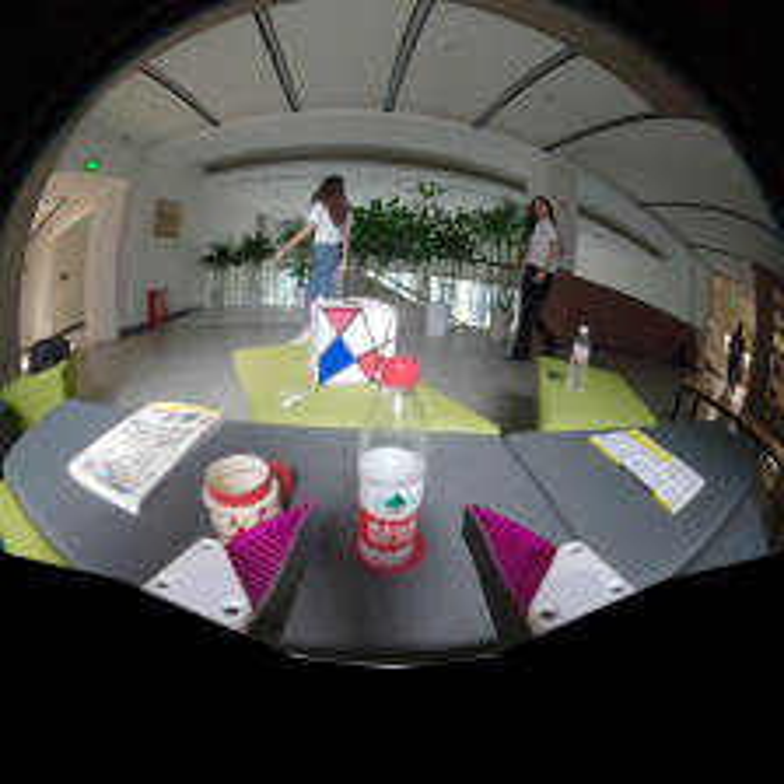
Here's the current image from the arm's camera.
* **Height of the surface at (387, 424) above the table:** 18.2 centimetres.
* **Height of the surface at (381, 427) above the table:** 17.9 centimetres.
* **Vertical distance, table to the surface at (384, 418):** 18.6 centimetres.
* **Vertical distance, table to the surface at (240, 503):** 7.7 centimetres.
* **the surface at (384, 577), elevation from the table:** 0.0 centimetres.
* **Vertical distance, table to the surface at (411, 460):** 15.2 centimetres.
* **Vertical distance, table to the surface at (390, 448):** 16.3 centimetres.
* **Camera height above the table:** 29.2 centimetres.
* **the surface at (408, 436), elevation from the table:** 17.4 centimetres.
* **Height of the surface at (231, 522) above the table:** 5.6 centimetres.
